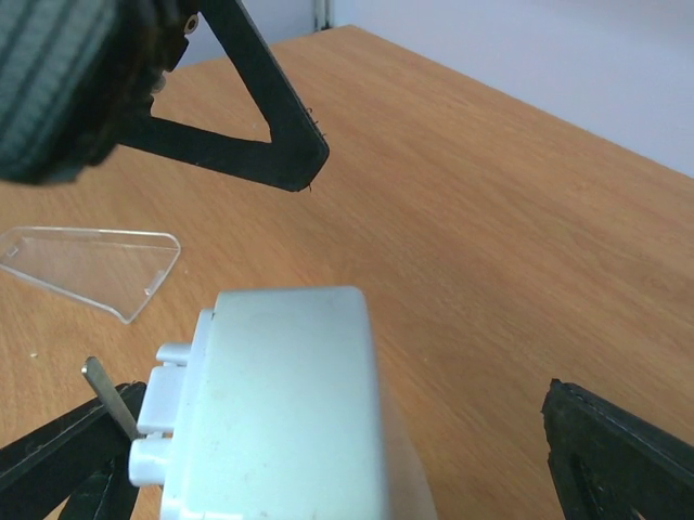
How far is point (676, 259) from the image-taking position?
353mm

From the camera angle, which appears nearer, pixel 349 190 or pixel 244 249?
pixel 244 249

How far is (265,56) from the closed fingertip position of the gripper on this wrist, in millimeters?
90

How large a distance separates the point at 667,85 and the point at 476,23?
23.8 centimetres

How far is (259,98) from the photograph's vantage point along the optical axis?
11.3 centimetres

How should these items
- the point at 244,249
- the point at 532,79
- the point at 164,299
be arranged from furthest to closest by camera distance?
the point at 532,79 > the point at 244,249 > the point at 164,299

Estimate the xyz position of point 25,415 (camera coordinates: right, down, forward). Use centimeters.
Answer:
(-18.9, 9.4, 25.1)

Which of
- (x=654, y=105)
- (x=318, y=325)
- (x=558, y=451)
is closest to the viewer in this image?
(x=318, y=325)

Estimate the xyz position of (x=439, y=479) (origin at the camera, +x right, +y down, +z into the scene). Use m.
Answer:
(0.053, 0.122, 0.233)

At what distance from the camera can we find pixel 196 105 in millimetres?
515

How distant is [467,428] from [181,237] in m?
0.263

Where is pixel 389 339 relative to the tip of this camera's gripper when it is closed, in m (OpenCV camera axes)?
(0.031, 0.023, 0.199)

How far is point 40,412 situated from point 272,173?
241mm

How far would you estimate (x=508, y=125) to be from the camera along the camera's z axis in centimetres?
49.9

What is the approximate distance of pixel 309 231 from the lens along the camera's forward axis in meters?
0.367

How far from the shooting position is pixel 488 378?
0.903 ft

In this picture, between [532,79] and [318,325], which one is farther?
[532,79]

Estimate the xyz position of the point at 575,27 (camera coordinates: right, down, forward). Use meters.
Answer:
(0.253, -0.251, 0.460)

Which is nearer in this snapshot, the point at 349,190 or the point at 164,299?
the point at 164,299

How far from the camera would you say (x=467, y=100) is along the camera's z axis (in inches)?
21.29

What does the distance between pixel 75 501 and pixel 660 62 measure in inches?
21.61

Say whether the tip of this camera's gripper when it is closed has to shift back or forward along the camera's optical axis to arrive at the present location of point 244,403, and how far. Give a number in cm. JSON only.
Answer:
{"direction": "back", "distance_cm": 4.0}

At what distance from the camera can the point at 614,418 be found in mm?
72

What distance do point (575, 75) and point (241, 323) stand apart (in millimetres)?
546

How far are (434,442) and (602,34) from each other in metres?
0.452

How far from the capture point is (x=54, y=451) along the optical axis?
6.5cm

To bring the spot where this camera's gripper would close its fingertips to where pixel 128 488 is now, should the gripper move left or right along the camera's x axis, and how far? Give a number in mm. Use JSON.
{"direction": "left", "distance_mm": 44}
